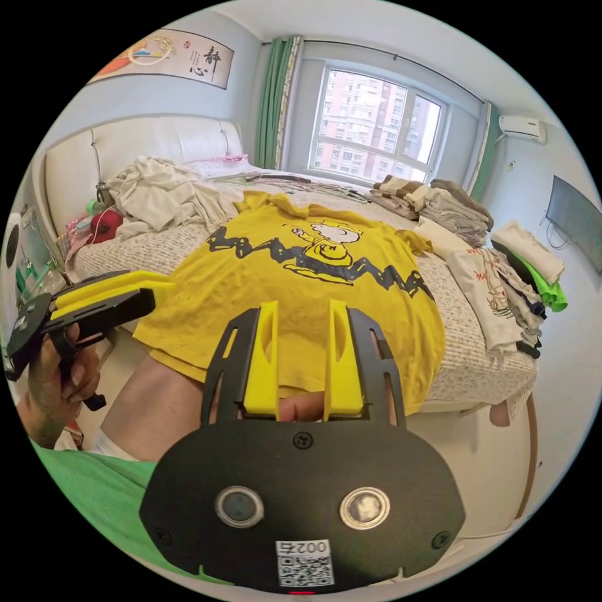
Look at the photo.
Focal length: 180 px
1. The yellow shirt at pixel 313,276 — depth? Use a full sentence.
The distance between the lens and the yellow shirt at pixel 313,276 is 348 mm.
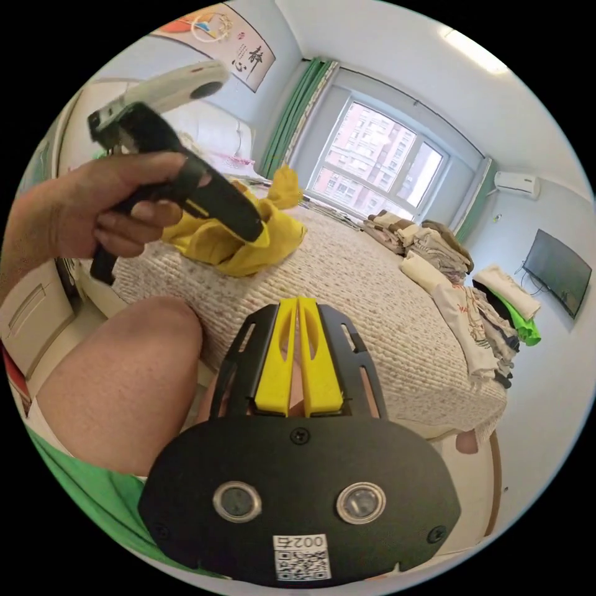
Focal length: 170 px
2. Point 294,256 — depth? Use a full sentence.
The distance between the lens and point 294,256 is 362 mm.
